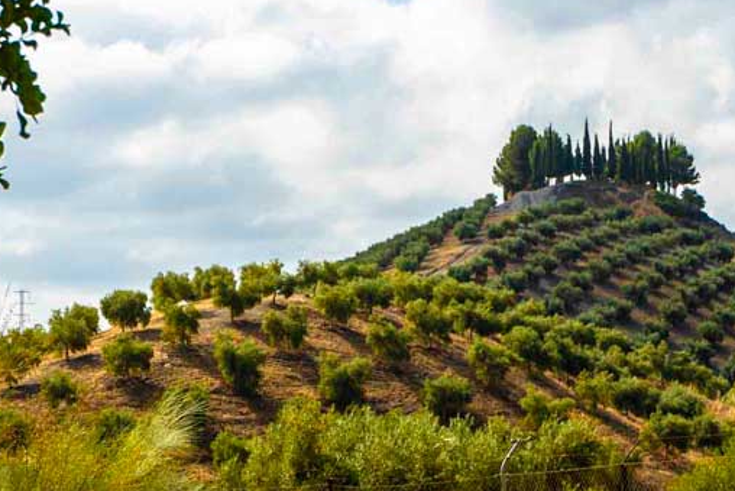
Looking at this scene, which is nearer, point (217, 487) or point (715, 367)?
point (217, 487)

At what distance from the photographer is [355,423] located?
89.6ft

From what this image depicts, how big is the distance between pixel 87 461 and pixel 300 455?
40.8 feet

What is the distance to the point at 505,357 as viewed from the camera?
159 ft

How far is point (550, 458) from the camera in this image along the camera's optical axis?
28.9 meters

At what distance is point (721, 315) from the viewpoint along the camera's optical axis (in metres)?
74.5

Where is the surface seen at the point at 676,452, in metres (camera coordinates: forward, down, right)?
(41.27, 7.14, 10.66)

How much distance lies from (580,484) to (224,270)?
31.2m

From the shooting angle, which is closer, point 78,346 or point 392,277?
point 78,346

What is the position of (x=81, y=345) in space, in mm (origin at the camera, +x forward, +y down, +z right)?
(44924, 3622, -10402)

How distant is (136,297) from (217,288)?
369cm

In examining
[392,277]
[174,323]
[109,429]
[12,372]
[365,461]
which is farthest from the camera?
[392,277]

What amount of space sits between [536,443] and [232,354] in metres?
14.9

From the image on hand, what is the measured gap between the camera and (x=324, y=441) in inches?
1042

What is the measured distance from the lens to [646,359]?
5651 cm

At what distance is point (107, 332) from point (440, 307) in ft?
48.5

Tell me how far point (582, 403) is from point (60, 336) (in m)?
19.7

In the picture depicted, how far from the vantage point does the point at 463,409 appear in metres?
42.7

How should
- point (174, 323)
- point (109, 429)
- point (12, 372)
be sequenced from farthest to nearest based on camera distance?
point (174, 323), point (109, 429), point (12, 372)

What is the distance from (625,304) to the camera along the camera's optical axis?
74020 millimetres

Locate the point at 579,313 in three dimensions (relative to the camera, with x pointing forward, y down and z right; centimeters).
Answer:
(7324, 417, 1298)

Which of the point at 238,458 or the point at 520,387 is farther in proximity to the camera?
the point at 520,387

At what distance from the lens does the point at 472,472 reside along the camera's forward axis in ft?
80.6
